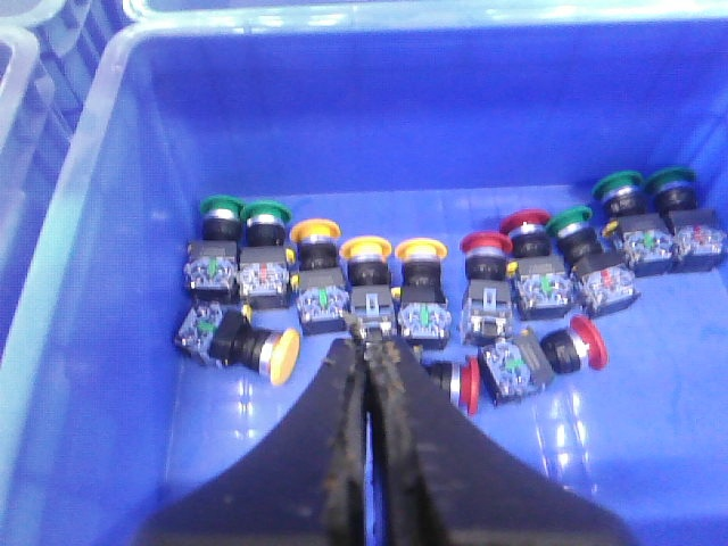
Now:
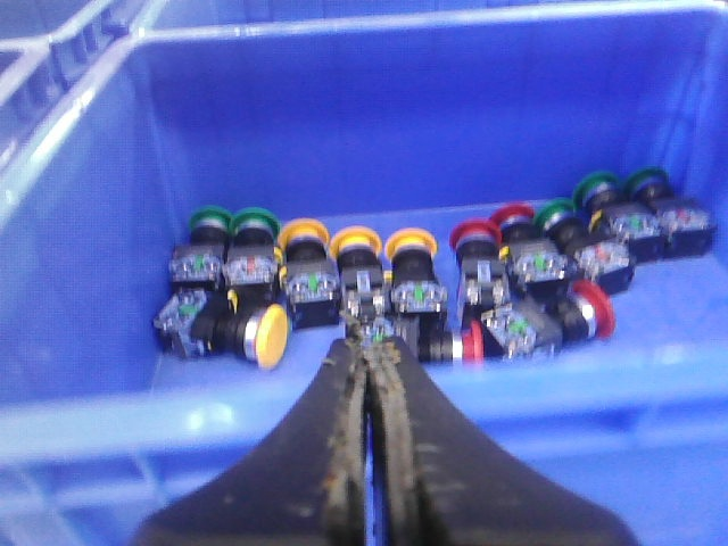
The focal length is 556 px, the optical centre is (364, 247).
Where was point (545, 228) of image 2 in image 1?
[558, 235]
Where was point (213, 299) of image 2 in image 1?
[229, 315]
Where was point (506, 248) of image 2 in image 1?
[515, 264]
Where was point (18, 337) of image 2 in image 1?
[60, 460]
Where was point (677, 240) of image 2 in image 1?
[686, 260]
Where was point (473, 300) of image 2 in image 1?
[476, 329]
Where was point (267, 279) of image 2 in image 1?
[280, 289]
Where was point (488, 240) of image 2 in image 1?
[498, 255]
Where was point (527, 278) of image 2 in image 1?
[531, 302]
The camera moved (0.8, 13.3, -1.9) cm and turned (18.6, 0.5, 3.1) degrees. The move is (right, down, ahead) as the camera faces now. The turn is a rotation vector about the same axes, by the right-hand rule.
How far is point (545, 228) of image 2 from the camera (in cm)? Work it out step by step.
Match in image 1: (558, 235)
Lens distortion: small
Without the rotation = (558, 235) rotated by (-18.6, -0.5, -3.1) degrees = (565, 409)
Shift in y = 409 − 228 = 181 px
Pixels from centre = 409 − 247 = 162 px
Depth = (focal length × move down − pixels from centre × move ahead) / shift = (556 × 13.3 − 162 × (-1.9)) / 181 = (7394.8 − (-307.8)) / 181 = 7702.6 / 181 = 42.6 cm
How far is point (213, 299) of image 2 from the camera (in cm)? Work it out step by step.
Match in image 1: (229, 315)
Lens distortion: small
Without the rotation = (229, 315) rotated by (-18.6, -0.5, -3.1) degrees = (219, 522)
Shift in y = 522 − 299 = 223 px
Pixels from centre = 522 − 247 = 275 px
Depth = (focal length × move down − pixels from centre × move ahead) / shift = (556 × 13.3 − 275 × (-1.9)) / 223 = (7394.8 − (-522.5)) / 223 = 7917.3 / 223 = 35.5 cm
